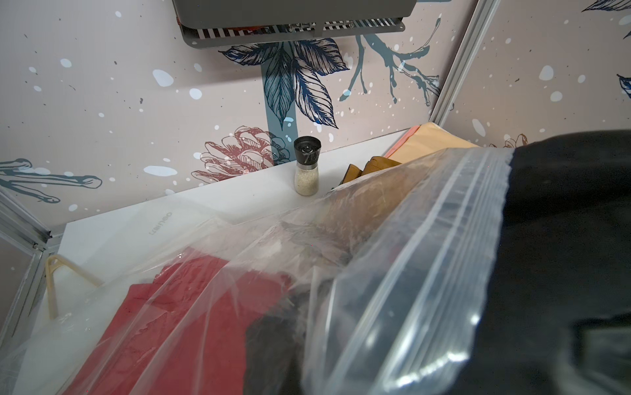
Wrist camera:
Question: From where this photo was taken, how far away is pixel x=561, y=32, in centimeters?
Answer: Roughly 53.3 cm from the viewpoint.

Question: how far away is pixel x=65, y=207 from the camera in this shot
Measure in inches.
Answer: The camera is 19.5 in from pixel x=65, y=207.

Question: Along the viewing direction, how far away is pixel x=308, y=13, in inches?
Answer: Approximately 12.9 in.

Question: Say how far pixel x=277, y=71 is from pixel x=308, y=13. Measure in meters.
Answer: It comes to 0.228 m.

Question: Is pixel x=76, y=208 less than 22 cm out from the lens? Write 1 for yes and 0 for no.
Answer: 0

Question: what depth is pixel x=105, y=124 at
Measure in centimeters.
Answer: 44.5 cm from the camera.

